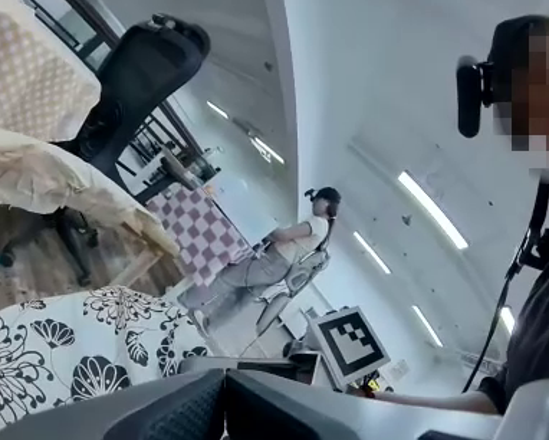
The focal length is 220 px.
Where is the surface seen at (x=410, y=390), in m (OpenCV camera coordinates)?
(3.759, 4.044, 4.280)

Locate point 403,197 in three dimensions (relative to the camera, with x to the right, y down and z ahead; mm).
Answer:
(2394, -470, 4002)

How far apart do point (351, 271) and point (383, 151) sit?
112.55 inches

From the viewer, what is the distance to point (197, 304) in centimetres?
152.1

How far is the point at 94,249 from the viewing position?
1.039 m

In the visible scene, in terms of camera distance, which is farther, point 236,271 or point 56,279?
point 236,271

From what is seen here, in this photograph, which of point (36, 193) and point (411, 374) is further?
point (411, 374)

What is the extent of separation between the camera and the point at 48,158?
0.426 ft

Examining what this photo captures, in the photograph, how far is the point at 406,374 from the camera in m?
4.466

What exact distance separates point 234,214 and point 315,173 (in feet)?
10.148

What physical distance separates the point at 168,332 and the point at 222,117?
722.4cm

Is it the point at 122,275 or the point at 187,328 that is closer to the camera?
the point at 187,328

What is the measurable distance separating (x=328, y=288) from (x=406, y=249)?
2.004 meters

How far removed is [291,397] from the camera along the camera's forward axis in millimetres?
67

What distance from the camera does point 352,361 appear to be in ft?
0.542

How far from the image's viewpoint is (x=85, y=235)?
1.043 metres

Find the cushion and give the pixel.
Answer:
[32,358]

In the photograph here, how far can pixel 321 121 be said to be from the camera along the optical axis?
3086 mm
